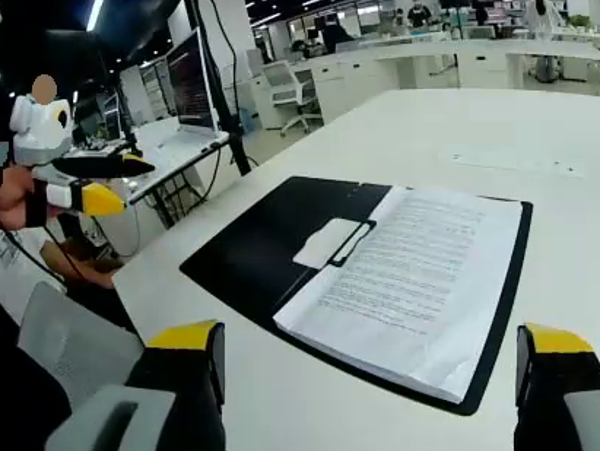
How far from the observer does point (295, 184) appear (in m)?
0.642

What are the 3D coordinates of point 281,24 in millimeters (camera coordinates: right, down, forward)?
(-533, -3712, 4911)

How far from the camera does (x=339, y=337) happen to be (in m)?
0.293

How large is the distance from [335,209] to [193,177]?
1.754 meters

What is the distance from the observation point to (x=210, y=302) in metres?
0.418

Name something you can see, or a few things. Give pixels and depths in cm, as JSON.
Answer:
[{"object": "pages", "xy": [421, 272], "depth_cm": 32.6}]

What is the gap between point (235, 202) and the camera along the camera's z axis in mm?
664

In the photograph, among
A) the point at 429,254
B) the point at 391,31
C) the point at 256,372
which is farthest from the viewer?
the point at 391,31

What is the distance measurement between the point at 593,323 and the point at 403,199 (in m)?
0.325

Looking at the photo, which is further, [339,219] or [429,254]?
[339,219]

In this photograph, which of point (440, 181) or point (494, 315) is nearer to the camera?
point (494, 315)

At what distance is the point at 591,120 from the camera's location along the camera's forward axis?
0.476 m

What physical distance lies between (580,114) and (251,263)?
865 mm

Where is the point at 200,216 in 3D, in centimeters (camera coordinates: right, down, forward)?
(-22.1, -1.6, 65.9)

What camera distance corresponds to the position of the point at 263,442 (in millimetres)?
232

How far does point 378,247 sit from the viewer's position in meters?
0.385

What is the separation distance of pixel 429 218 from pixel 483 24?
430.6cm

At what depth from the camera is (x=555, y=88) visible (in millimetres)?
2717
